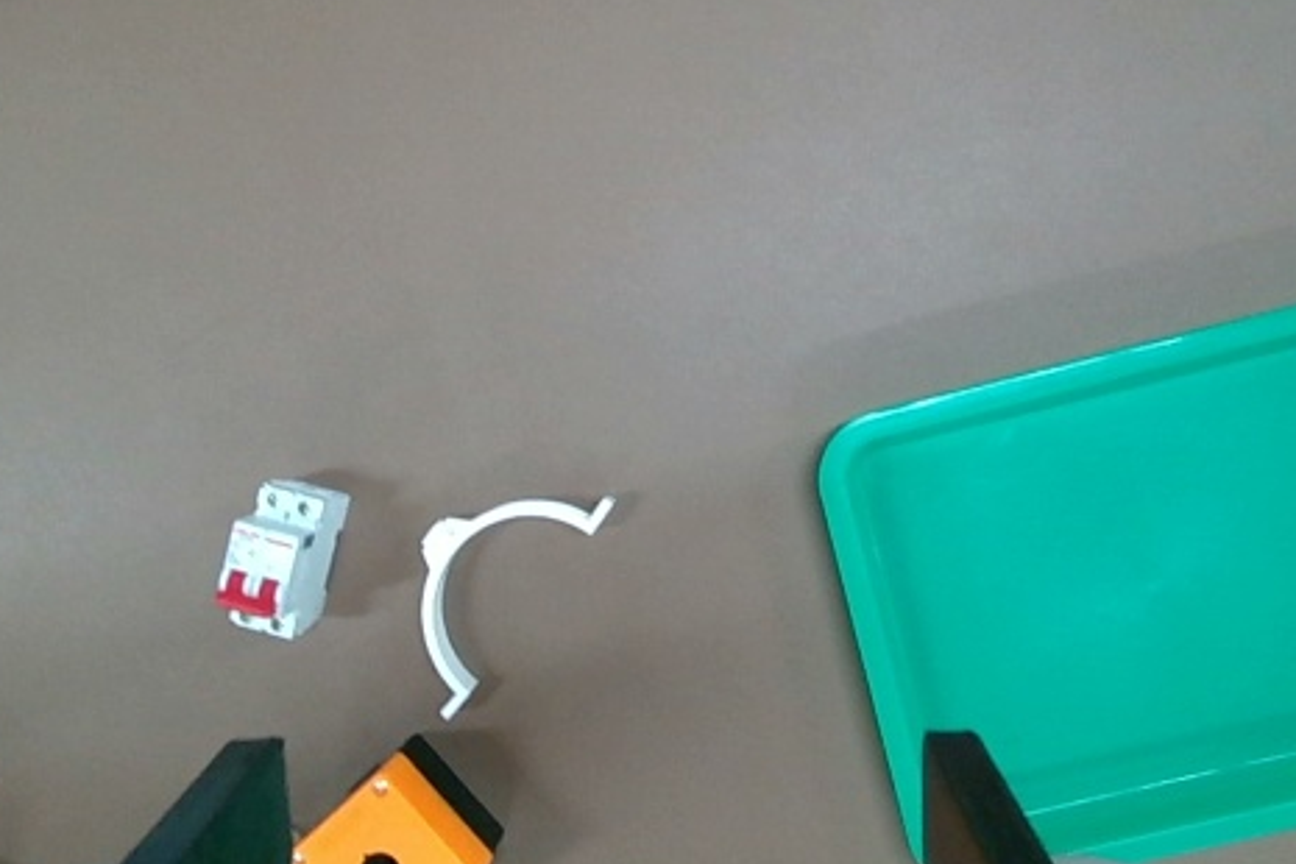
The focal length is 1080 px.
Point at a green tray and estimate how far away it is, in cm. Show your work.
Position in the image: (1194, 567)
Edge pixels: (1119, 353), (1240, 837)
Span in the image = √((1240 − 1119)² + (837 − 353)²) = 499 px
Physical span ≈ 26.2 cm
Depth = focal length × physical span / span in the image = 1080 × 26.2 / 499 = 56.7 cm
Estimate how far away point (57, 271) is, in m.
0.634
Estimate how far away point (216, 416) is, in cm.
62.8
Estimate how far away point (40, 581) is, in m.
0.637
